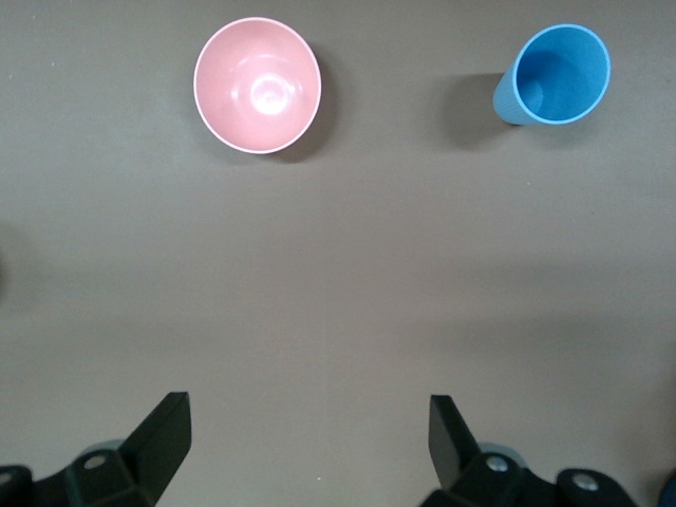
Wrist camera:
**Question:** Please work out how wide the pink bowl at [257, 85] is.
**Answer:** 13.3 centimeters, roughly.

